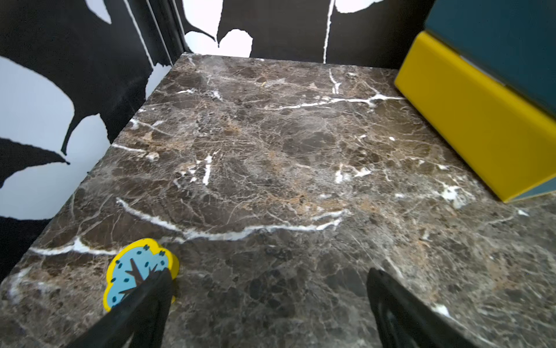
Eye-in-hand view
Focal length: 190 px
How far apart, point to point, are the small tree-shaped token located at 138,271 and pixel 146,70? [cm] Around 32.0 centimetres.
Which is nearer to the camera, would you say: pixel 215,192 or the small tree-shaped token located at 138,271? Should be the small tree-shaped token located at 138,271.
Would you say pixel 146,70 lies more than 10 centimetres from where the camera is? Yes
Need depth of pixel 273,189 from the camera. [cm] Roughly 20.6 centimetres.
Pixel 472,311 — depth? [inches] About 5.8 inches.
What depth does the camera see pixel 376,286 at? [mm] It's roughly 88 millimetres from the lens.
